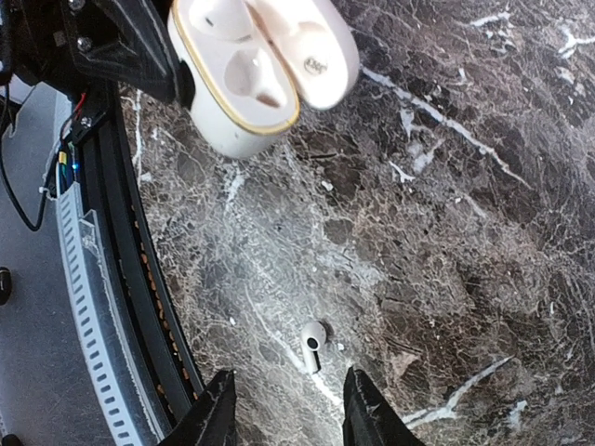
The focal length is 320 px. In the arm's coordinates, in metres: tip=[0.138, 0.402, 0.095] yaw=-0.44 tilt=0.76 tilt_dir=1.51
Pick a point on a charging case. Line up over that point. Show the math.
Charging case: at (253, 53)
Going straight down, the gripper lands at: (340, 349)
Error right in the image ~ 0.006 m (as if seen from straight overhead; perspective puts the point's pixel left of the landing spot)
Error up in the image ~ 0.088 m
Image right, in the arm's axes = (cos(yaw), sin(yaw)) = (cos(-0.44), sin(-0.44)) = (0.905, -0.426)
Image up, in the arm's axes = (-sin(yaw), cos(yaw)) = (0.426, 0.905)
Move = error right * image right + error up * image up = 0.006 * (0.905, -0.426) + 0.088 * (0.426, 0.905) = (0.043, 0.077) m
New position = tip + move = (0.138, 0.402) + (0.043, 0.077) = (0.181, 0.479) m
Length of the move = sqrt(0.043**2 + 0.077**2) = 0.088 m
Lined up before the move (within 0.02 m)? 0.088 >= 0.02, so no
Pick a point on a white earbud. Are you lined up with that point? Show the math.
White earbud: at (312, 334)
Going straight down, the gripper lands at: (340, 349)
Error right in the image ~ -0.012 m
Error up in the image ~ 0.010 m
Image right, in the arm's axes = (cos(yaw), sin(yaw)) = (cos(-0.44), sin(-0.44)) = (0.905, -0.426)
Image up, in the arm's axes = (-sin(yaw), cos(yaw)) = (0.426, 0.905)
Move = error right * image right + error up * image up = -0.012 * (0.905, -0.426) + 0.010 * (0.426, 0.905) = (-0.007, 0.014) m
New position = tip + move = (0.138, 0.402) + (-0.007, 0.014) = (0.131, 0.416) m
Length of the move = sqrt((-0.007)**2 + 0.014**2) = 0.016 m
Lined up (within 0.02 m)? 0.016 < 0.02, so yes
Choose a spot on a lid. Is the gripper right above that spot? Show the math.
Lid: at (310, 36)
Going straight down, the gripper lands at: (340, 349)
Error right in the image ~ 0.021 m (as if seen from straight overhead; perspective puts the point's pixel left of the landing spot)
Error up in the image ~ 0.089 m
Image right, in the arm's axes = (cos(yaw), sin(yaw)) = (cos(-0.44), sin(-0.44)) = (0.905, -0.426)
Image up, in the arm's axes = (-sin(yaw), cos(yaw)) = (0.426, 0.905)
Move = error right * image right + error up * image up = 0.021 * (0.905, -0.426) + 0.089 * (0.426, 0.905) = (0.057, 0.072) m
New position = tip + move = (0.138, 0.402) + (0.057, 0.072) = (0.195, 0.474) m
Length of the move = sqrt(0.057**2 + 0.072**2) = 0.092 m
Lined up (within 0.02 m)? 0.092 >= 0.02, so no
